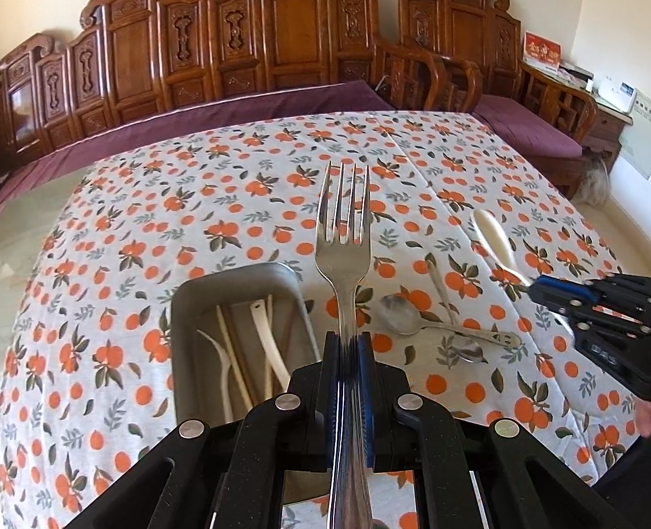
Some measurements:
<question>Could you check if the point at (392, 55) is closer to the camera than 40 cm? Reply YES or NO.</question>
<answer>NO</answer>
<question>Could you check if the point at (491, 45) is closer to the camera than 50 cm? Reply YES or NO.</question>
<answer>NO</answer>
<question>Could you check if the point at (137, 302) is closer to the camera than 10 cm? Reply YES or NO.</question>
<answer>NO</answer>
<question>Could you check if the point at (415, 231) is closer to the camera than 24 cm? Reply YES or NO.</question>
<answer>NO</answer>
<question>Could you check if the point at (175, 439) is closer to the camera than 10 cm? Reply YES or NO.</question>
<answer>YES</answer>
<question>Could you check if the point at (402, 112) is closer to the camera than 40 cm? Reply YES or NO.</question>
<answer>NO</answer>
